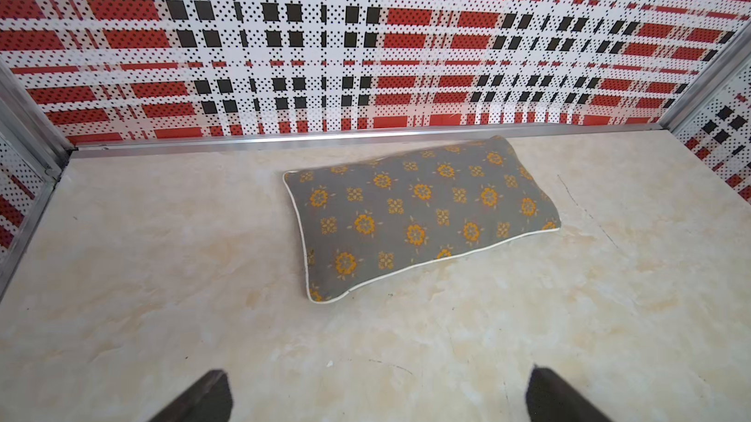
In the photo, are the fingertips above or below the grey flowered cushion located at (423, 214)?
Below
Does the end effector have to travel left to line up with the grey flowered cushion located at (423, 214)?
No
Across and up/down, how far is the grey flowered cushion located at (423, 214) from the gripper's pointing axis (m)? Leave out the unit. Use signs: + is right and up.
[0.057, -0.090]
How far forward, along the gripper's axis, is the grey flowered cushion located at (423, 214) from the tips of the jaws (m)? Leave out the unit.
0.278
